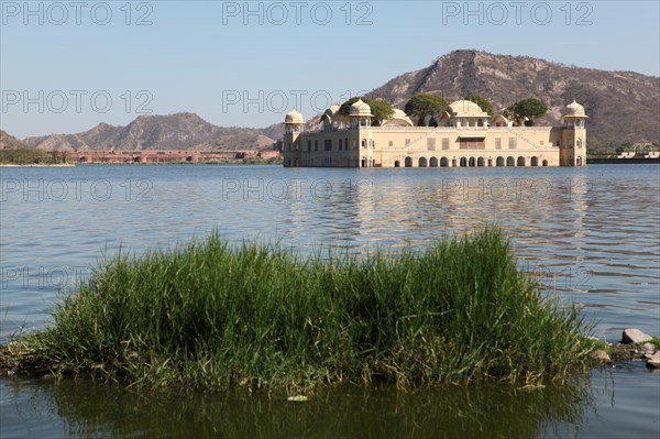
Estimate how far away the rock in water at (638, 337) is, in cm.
976.6
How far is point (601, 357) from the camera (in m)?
9.090
